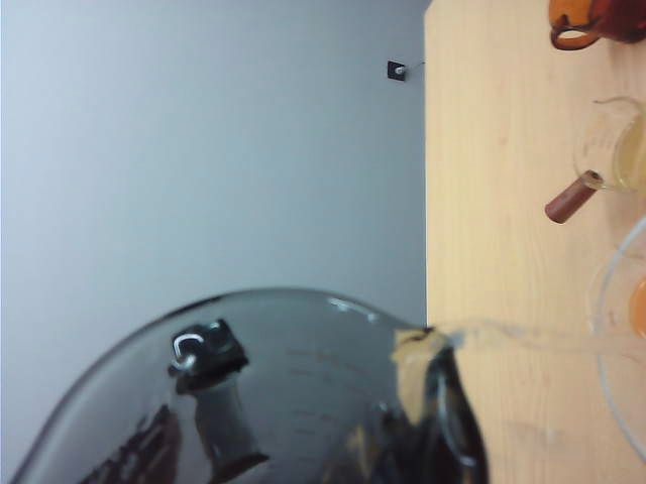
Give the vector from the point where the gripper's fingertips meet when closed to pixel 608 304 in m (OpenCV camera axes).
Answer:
(0.219, 0.008, 0.255)

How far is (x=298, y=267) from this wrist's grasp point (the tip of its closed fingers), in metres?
1.56

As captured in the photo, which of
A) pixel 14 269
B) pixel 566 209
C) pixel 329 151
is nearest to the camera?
pixel 566 209

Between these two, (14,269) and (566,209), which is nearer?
(566,209)

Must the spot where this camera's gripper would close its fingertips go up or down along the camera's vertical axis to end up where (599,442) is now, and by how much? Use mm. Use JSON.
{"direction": "down", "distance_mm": 110}

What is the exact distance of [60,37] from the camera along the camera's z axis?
1.49m

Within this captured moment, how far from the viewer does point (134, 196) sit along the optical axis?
1.49 m

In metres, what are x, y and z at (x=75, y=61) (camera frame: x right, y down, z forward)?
(-0.834, -0.594, 1.498)

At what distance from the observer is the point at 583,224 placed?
15.11 inches

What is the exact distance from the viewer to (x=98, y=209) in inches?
56.47

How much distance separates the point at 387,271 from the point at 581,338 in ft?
4.58

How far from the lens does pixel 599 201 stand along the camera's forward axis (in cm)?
37.1

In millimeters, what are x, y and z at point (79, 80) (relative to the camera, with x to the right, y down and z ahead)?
(-817, -529, 1491)

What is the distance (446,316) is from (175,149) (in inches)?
50.33

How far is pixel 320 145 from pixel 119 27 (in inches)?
31.88

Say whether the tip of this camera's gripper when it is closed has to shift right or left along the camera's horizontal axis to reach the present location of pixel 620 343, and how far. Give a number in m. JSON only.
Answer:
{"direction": "right", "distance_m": 0.220}

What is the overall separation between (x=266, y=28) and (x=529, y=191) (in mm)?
1690

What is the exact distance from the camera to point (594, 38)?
0.37m

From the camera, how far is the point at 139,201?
58.68 inches

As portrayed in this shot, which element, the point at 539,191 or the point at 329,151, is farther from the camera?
the point at 329,151

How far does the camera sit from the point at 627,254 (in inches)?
13.35

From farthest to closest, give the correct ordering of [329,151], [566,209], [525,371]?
[329,151] → [525,371] → [566,209]

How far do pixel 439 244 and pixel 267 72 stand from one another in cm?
142.6

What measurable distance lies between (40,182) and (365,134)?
118.2cm

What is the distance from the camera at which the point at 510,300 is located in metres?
0.46

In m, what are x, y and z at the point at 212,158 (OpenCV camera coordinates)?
(-0.424, -0.301, 1.632)
